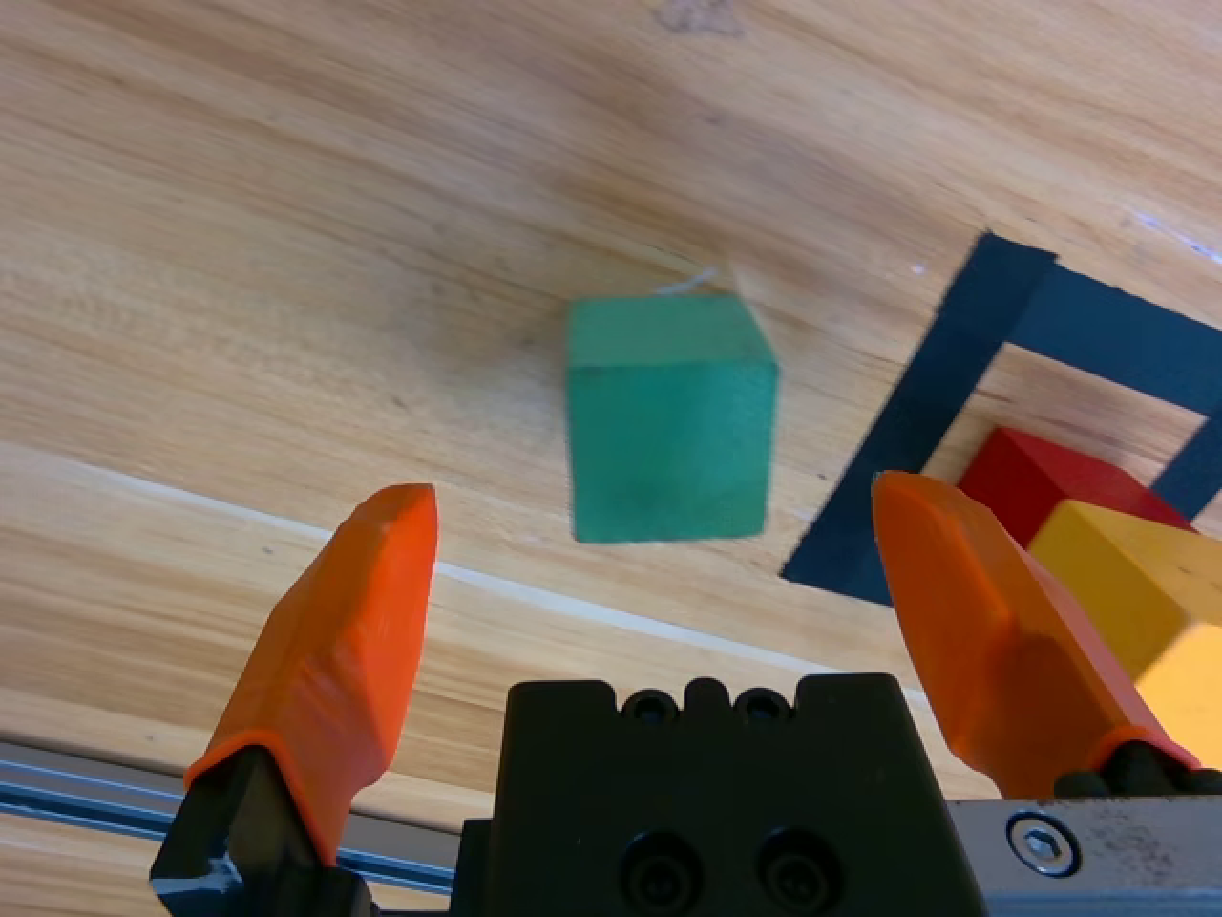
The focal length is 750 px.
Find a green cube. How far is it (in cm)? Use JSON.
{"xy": [669, 419], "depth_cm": 14.3}
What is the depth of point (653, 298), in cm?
17.1
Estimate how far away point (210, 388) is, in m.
0.181
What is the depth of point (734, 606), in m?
0.219
